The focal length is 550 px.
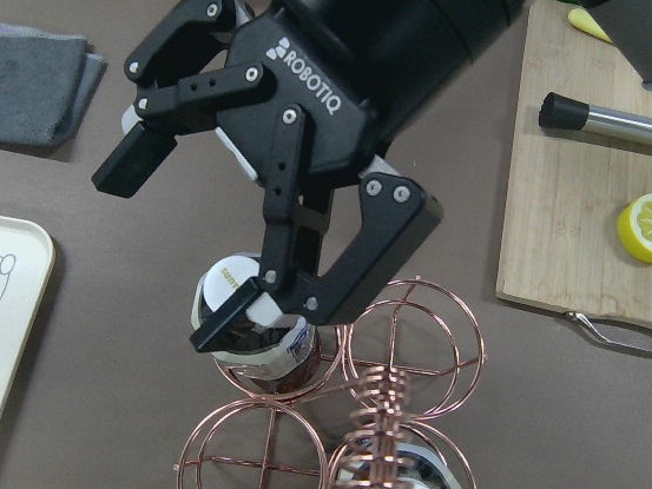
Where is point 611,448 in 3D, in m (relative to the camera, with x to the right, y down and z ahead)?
(0.227, 0.163, 0.440)

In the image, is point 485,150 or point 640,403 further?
point 485,150

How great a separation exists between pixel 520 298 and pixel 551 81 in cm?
22.7

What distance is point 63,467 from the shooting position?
0.414 m

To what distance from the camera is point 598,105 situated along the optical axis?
538mm

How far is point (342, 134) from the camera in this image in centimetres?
19.1

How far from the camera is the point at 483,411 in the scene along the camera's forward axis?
0.443 metres

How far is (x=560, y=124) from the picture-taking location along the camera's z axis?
50.9 centimetres

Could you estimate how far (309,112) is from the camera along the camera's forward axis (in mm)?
197

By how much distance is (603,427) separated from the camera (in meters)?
0.445

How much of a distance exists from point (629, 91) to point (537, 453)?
363mm

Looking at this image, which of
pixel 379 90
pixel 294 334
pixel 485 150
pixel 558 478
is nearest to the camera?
pixel 379 90

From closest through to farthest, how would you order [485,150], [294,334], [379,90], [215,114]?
1. [379,90]
2. [215,114]
3. [294,334]
4. [485,150]

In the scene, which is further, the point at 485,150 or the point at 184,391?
the point at 485,150

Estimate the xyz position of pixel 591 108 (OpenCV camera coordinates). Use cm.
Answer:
(24.3, -12.4, 50.4)

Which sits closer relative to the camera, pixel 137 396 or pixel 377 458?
pixel 377 458

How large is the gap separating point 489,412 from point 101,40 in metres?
0.501

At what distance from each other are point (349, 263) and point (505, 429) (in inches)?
12.73

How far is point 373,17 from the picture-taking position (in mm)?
178

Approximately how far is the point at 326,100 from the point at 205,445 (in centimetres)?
32.2

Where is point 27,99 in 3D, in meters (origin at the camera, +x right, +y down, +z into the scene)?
(-0.277, -0.135, 0.505)

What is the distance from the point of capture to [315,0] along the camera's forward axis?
0.593ft

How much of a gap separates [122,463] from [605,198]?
0.469 metres
